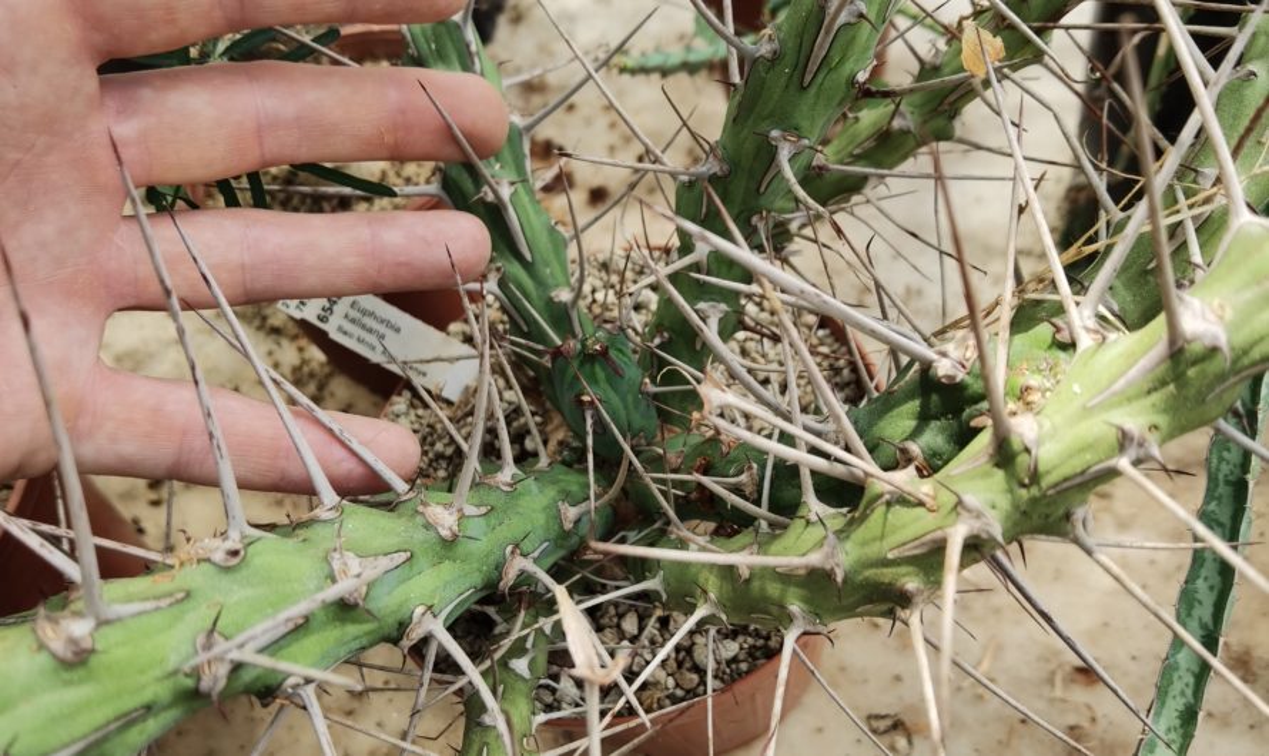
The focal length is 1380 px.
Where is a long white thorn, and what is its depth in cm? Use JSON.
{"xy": [197, 371], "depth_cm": 23.4}
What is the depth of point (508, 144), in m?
0.320
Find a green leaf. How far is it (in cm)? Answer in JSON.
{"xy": [345, 179], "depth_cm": 31.8}
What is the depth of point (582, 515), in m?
0.292
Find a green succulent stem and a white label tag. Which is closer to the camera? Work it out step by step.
Green succulent stem: pixel (538, 270), depth ~ 31.6 cm
White label tag: pixel (392, 340), depth ~ 37.6 cm
Depths: 31.6 < 37.6
Closer to the camera: green succulent stem
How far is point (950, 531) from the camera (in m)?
0.204
